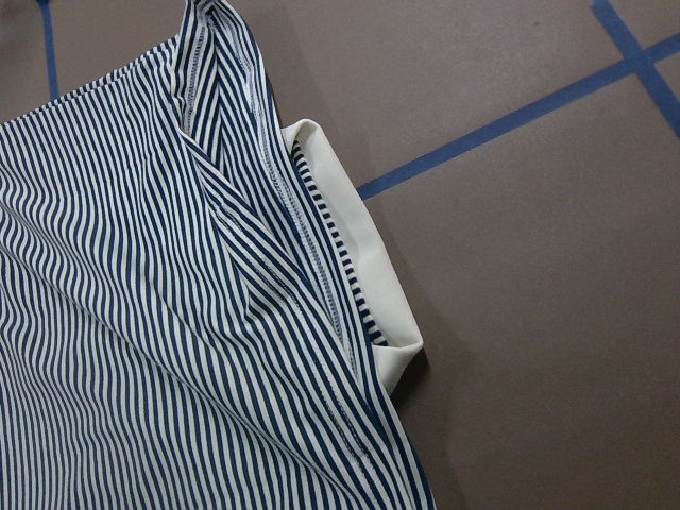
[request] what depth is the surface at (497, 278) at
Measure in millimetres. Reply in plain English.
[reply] The depth is 264 millimeters.
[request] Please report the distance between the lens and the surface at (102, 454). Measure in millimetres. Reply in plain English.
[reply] Estimated at 319 millimeters.
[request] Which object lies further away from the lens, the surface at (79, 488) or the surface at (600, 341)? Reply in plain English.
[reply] That's the surface at (79, 488).
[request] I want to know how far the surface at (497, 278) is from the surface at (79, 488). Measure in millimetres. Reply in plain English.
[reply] It's about 295 millimeters.
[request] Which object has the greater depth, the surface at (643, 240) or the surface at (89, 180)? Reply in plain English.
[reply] I'd go with the surface at (89, 180).
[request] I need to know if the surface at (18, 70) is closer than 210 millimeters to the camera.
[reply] no
